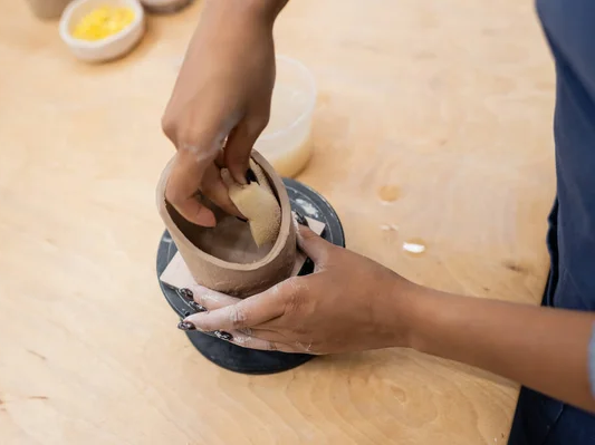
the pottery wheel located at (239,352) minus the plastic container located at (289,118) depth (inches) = -4.3
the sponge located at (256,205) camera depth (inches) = 20.1
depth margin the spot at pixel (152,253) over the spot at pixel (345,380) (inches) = 3.3
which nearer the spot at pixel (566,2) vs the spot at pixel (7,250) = spot at pixel (566,2)
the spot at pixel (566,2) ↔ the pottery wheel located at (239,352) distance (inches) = 12.6
